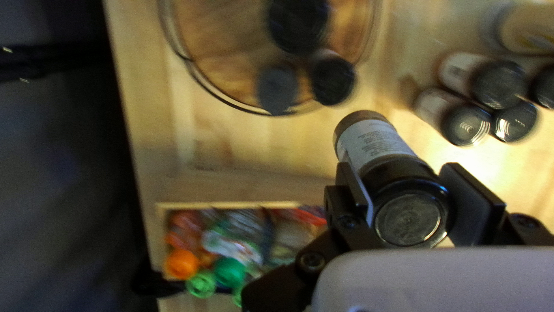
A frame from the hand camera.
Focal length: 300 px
If the black-lidded spice jar seen at (331, 70) were nudged slightly to the right in the image, would the gap between it and the labelled jar seen at (485, 78) in the photo shrink?
Answer:
yes
If this photo were flipped top-to-bottom, on which side would the labelled jar seen at (485, 78) appear, right or left?
Answer:
right
Mirror this picture across its vertical midline: is the grey-lidded jar seen at (408, 218) now right or left of centre?
Answer:
left
If x were measured leftward from the right edge, which of the grey-lidded jar seen at (408, 218) and the image centre would have the higher x, the centre or the object?
Answer:
the centre
If the gripper ignored the item closer to the image's bottom edge, which of the black-lidded spice jar seen at (331, 70) or the grey-lidded jar seen at (408, 218) would it pick?
Answer:
the black-lidded spice jar
In a depth map where nearer surfaces are rendered brighter, which of the grey-lidded jar seen at (408, 218) or the labelled jar seen at (485, 78) would appear darker?
Answer:
the labelled jar
